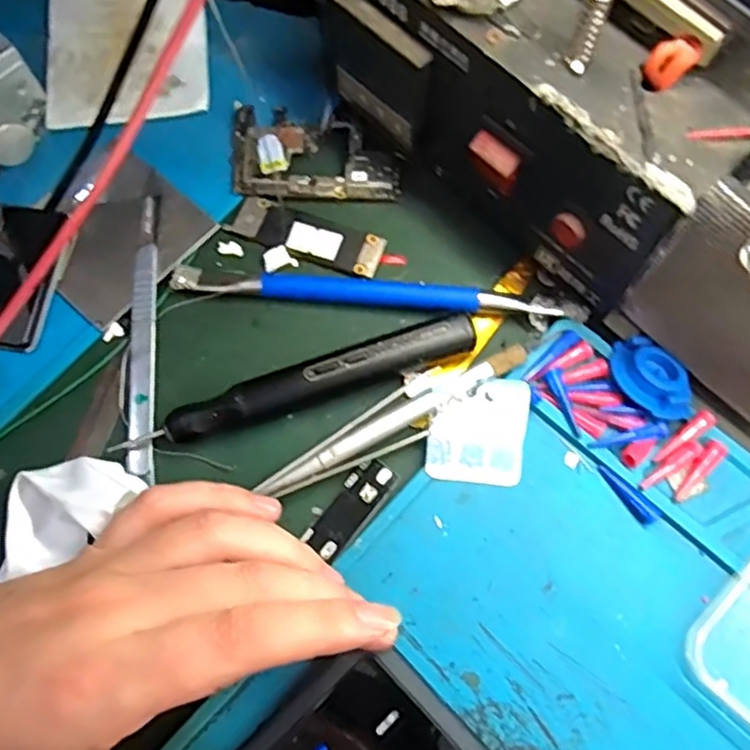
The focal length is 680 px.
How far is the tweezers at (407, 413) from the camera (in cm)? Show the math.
Edges: (271, 495), (523, 347)
Physical size parallel to the image plane ≈ 11.3 cm
Apparent size = √((523 − 271)² + (495 − 347)²) = 292 px
Distance from the camera = focal length × physical size / apparent size = 680 × 11.3 / 292 = 26.3 cm
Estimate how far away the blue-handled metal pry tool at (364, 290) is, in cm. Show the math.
Edges: (171, 277), (558, 307)
Physical size parallel to the image plane ≈ 15.9 cm
Apparent size = √((558 − 171)² + (307 − 277)²) = 388 px
Distance from the camera = focal length × physical size / apparent size = 680 × 15.9 / 388 = 27.9 cm
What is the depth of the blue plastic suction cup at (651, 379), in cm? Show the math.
Edges: (612, 349), (691, 409)
Physical size parallel to the image plane ≈ 3.8 cm
Apparent size = √((691 − 612)² + (409 − 349)²) = 99 px
Distance from the camera = focal length × physical size / apparent size = 680 × 3.8 / 99 = 26.1 cm
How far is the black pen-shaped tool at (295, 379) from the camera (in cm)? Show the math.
Edges: (117, 448), (475, 328)
Physical size parallel to the image plane ≈ 14.6 cm
Apparent size = √((475 − 117)² + (448 − 328)²) = 378 px
Distance from the camera = focal length × physical size / apparent size = 680 × 14.6 / 378 = 26.3 cm
